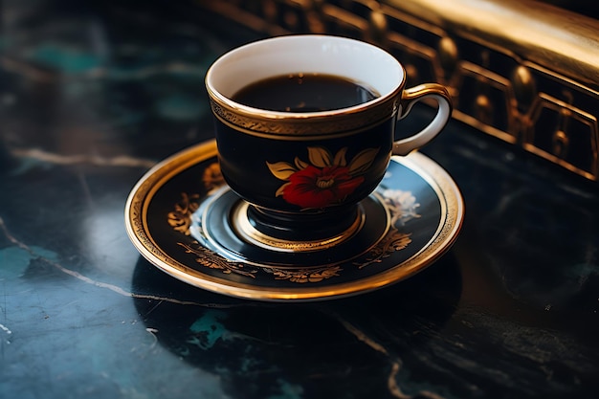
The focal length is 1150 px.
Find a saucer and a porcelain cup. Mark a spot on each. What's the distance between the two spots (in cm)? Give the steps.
Saucer: at (263, 273), depth ≈ 47.6 cm
Porcelain cup: at (313, 144), depth ≈ 45.9 cm
Gap across the image ≈ 5.7 cm
Depth gap = 47.6 − 45.9 = 1.7 cm
Distance = √(gap across the image² + depth gap²) = √(5.7² + 1.7²) = 5.9 cm
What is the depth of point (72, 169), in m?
0.578
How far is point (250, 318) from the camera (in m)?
0.466
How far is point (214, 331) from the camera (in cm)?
45.9
